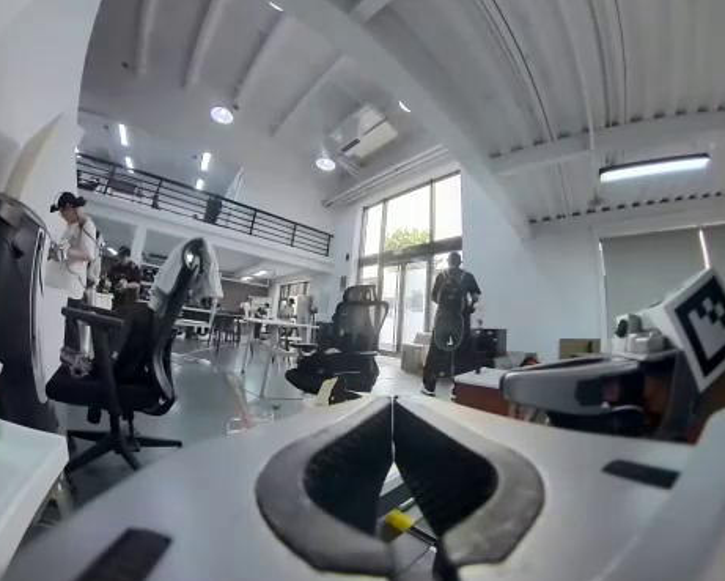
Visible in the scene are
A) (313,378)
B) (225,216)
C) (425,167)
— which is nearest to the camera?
(313,378)

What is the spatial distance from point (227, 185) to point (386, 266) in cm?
551.7

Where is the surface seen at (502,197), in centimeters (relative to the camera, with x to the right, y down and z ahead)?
(164.1, -109.5, 238.4)

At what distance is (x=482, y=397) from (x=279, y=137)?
24.107 ft

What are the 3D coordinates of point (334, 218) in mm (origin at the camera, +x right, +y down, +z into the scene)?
(-900, -2233, 7137)

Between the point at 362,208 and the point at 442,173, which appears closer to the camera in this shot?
the point at 442,173

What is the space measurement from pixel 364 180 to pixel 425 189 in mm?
1581

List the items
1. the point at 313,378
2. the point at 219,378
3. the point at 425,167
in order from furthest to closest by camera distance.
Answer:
the point at 425,167 → the point at 219,378 → the point at 313,378

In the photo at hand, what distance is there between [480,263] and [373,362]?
3.276 m

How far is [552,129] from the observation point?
146.2cm

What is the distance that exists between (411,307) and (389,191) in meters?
3.108

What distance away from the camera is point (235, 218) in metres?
5.645

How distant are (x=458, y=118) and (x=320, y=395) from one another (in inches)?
81.01

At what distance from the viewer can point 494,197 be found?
95.18 inches

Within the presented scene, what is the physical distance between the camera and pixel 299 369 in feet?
5.279

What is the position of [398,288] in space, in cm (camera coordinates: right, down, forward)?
(85.4, -3.3, 555.9)

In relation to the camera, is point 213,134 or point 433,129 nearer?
point 433,129

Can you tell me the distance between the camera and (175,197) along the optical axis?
468.3 centimetres

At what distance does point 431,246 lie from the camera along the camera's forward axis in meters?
5.027

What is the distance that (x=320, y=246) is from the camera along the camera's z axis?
6.808 m

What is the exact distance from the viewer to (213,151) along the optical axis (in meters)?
5.275

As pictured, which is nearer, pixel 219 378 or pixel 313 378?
pixel 313 378

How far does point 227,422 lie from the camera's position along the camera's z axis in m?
1.565
